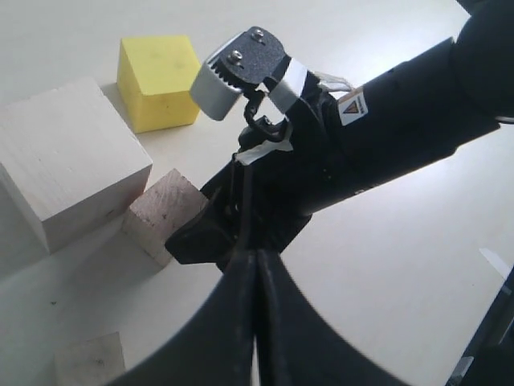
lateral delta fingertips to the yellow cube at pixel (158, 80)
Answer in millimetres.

It's 83 mm to the left.

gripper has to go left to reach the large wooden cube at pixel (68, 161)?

Yes

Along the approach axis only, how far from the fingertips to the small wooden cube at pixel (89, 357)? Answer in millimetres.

Looks like 92 mm.

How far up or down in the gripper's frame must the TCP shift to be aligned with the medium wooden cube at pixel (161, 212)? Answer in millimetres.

Move 57 mm down.

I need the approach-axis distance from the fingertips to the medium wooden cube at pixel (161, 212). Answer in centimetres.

Estimated 16 cm.

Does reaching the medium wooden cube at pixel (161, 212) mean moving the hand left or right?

Left, no doubt.

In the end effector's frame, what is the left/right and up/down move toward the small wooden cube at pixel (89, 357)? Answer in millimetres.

Move the gripper 105 mm to the left and 122 mm down.

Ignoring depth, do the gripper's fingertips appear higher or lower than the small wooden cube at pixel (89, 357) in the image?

In the image, the gripper's fingertips appear higher than the small wooden cube at pixel (89, 357).

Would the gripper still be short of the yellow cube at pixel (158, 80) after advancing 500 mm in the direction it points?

No

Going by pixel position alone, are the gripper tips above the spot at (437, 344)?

Yes.

